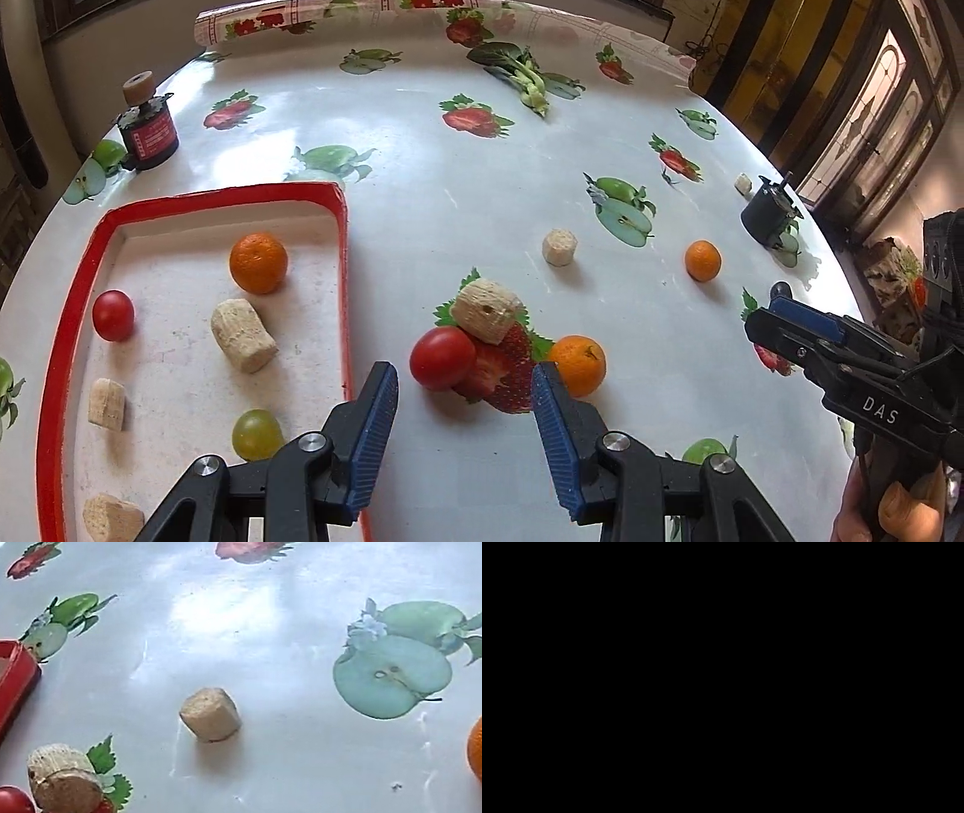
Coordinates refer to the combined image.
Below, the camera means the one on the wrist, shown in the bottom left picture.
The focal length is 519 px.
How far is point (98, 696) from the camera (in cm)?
30.3
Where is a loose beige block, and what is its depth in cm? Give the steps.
Location: (210, 713)
Endpoints: (193, 693), (229, 738)
Apparent span = sqrt((229 - 193)^2 + (738 - 693)^2) = 58 px
Physical span: about 2.8 cm
Distance = focal length * physical span / apparent span = 519 * 2.8 / 58 = 25.1 cm
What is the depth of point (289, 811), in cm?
22.1
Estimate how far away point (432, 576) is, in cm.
30.7
